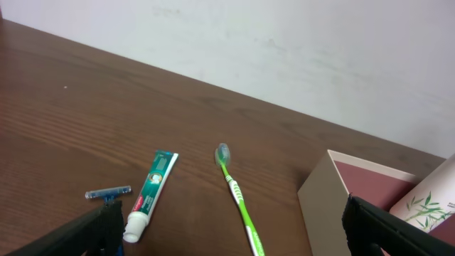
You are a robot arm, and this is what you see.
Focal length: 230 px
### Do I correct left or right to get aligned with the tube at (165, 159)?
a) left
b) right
a)

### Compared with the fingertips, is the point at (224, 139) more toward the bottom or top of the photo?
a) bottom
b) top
b)

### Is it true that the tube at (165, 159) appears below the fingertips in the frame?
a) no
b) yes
a)

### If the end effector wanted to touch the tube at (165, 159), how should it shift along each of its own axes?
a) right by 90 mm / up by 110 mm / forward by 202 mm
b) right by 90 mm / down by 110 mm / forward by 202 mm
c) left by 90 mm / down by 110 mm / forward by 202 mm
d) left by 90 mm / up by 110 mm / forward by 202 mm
c)

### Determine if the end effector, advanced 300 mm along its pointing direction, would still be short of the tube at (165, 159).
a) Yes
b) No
b)

